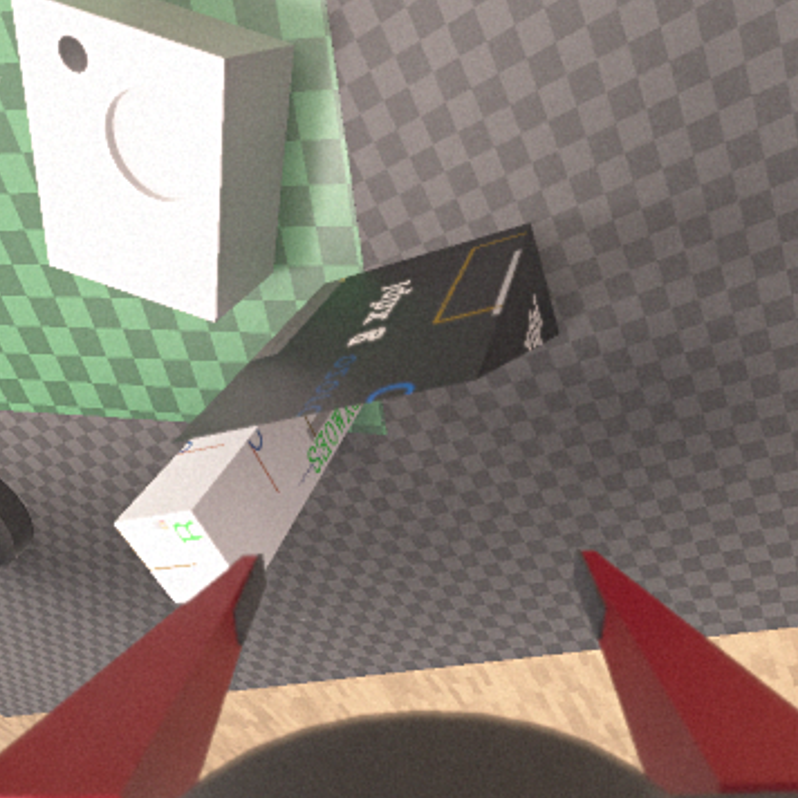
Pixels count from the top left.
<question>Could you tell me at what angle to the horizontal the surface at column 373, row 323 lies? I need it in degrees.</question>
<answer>90</answer>
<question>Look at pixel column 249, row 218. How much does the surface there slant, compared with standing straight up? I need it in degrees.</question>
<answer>0</answer>
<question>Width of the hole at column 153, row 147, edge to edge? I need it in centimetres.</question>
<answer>3.2</answer>
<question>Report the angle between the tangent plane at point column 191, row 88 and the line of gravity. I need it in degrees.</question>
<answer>90</answer>
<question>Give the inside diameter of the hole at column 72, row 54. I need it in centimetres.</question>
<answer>1.0</answer>
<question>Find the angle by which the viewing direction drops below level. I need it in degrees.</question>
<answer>55</answer>
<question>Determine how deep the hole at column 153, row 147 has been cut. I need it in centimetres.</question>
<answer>0.5</answer>
